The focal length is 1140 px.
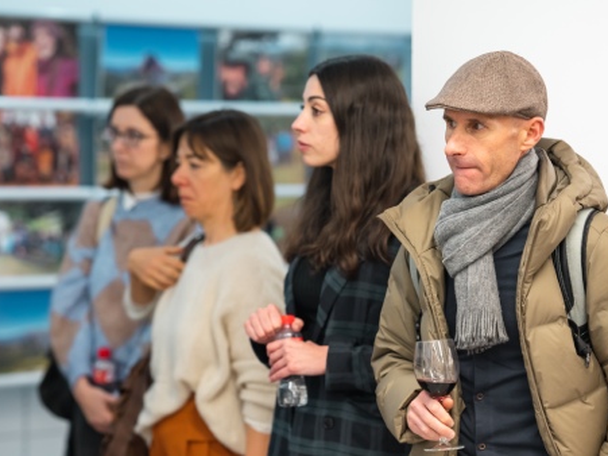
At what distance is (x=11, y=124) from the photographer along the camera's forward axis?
18.1 ft

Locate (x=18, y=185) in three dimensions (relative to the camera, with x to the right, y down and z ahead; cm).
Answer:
(-139, -21, 555)

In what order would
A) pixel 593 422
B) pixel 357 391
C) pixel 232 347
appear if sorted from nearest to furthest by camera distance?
pixel 593 422 < pixel 357 391 < pixel 232 347

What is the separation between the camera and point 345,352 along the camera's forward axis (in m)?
2.72

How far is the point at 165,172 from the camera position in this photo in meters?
4.18

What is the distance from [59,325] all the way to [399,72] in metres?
2.45

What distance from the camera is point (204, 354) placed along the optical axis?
11.1 feet

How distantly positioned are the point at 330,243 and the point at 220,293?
0.64 metres

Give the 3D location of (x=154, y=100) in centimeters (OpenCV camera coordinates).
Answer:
(-55, -47, 419)

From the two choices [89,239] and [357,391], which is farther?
[89,239]

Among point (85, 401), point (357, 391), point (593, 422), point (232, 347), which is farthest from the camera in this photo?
point (85, 401)

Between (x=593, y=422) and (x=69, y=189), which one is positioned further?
(x=69, y=189)

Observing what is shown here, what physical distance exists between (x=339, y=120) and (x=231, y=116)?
79 cm

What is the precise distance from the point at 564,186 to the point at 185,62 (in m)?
3.73

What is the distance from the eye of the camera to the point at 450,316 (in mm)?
2258

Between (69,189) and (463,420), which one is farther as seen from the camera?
(69,189)

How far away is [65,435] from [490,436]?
14.1ft

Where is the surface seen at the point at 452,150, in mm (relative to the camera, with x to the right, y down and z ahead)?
(285, -149, 2182)

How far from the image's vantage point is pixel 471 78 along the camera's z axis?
7.06ft

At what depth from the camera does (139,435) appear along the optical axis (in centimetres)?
366

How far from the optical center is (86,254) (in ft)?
14.0

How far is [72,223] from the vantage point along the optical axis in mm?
5708

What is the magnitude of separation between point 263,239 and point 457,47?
0.91 metres
